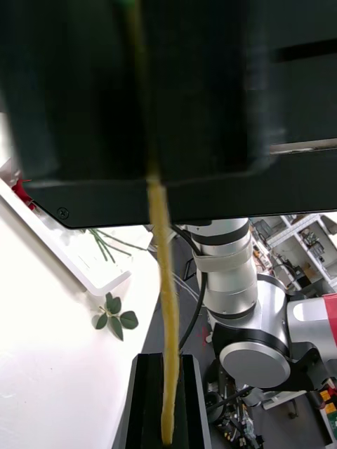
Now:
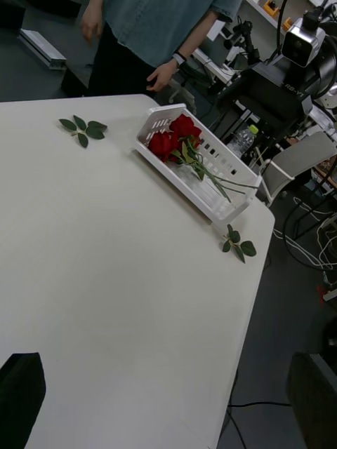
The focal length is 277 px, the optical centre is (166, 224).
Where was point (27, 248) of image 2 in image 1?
out of view
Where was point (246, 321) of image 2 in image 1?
[112, 432]
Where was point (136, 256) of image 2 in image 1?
out of view
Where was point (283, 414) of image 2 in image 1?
out of view
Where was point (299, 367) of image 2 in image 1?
on the gripper
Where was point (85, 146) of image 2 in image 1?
out of view
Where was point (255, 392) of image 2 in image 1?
out of view
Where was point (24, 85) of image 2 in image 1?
out of view
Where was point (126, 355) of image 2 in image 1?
out of view
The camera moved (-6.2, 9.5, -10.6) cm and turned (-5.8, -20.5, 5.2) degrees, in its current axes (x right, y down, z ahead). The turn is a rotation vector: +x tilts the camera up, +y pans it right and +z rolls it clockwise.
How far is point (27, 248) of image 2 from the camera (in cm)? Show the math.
In image 1: out of view, so can't triangulate
Estimated depth ≈ 42.5 cm
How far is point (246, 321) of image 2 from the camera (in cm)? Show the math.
In image 1: (112, 432)
Lens distortion: too large to triangulate
Estimated depth ≈ 60.7 cm
